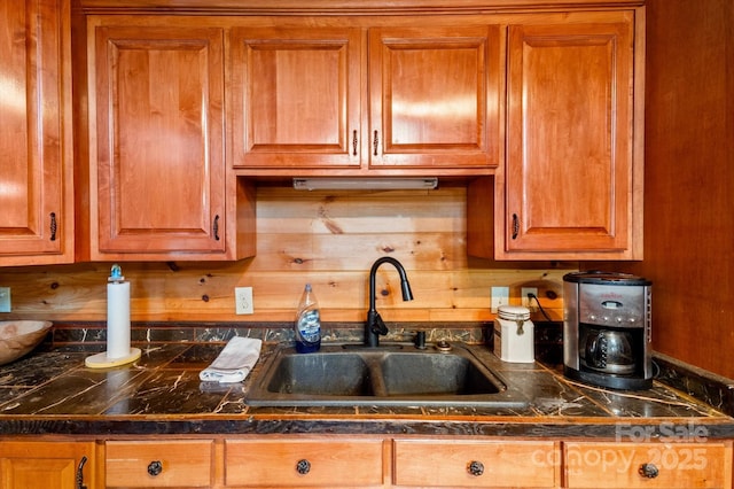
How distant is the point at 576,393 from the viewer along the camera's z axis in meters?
1.11

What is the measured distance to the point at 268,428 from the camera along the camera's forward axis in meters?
0.96

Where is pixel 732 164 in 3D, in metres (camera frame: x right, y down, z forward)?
(1.05, -0.23, 1.01)

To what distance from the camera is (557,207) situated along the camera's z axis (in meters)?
1.28

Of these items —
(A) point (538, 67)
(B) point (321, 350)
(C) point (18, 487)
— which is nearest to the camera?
(C) point (18, 487)

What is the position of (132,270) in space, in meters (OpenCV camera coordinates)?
(-1.07, 0.12, 1.60)

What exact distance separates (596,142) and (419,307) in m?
0.95

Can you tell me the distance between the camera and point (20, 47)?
117 centimetres

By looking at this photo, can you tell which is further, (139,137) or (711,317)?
(139,137)

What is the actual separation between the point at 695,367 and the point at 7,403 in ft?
6.88

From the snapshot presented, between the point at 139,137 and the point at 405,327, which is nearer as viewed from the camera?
the point at 139,137

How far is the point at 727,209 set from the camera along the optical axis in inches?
40.2

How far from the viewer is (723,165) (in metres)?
1.04

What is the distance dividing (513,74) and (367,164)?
2.02 feet

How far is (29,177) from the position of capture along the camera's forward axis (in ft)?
3.89

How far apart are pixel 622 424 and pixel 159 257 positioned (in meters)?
1.56

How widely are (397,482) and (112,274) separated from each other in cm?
126

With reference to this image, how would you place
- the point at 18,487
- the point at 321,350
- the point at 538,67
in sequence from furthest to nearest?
the point at 321,350 > the point at 538,67 > the point at 18,487

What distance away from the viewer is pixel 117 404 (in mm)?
1028

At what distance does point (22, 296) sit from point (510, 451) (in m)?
2.08

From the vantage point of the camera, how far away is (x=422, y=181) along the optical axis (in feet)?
4.73

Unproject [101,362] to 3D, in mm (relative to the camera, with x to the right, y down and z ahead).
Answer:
(-1002, 443, 1328)

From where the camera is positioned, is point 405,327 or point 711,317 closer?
point 711,317
